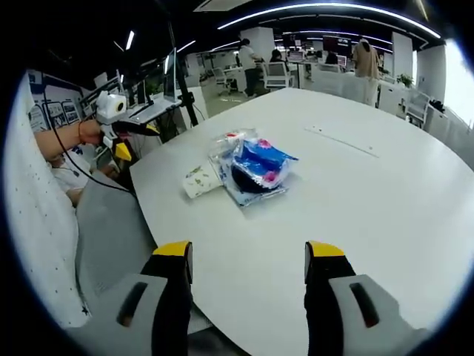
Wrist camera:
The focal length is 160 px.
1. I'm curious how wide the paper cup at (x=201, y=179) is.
That'd be about 5.5 cm.
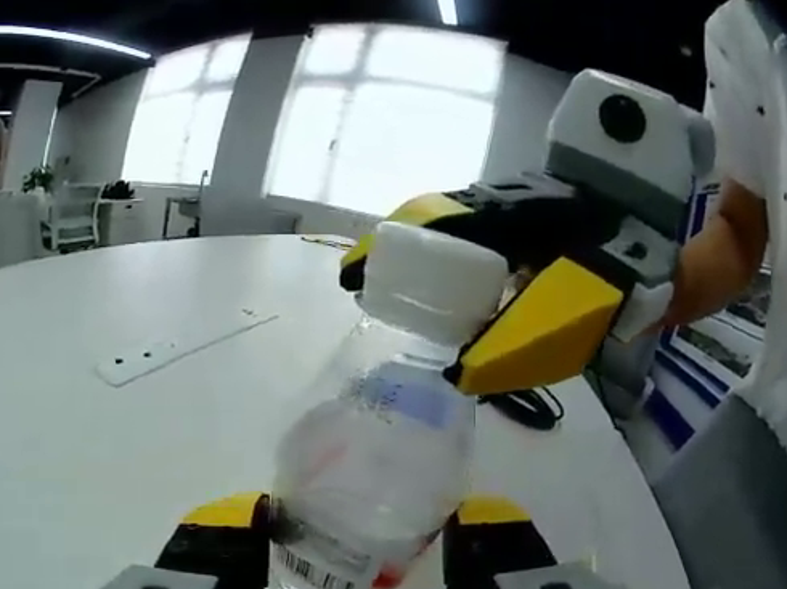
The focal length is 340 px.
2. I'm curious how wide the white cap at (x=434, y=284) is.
That'd be about 2.2 cm.
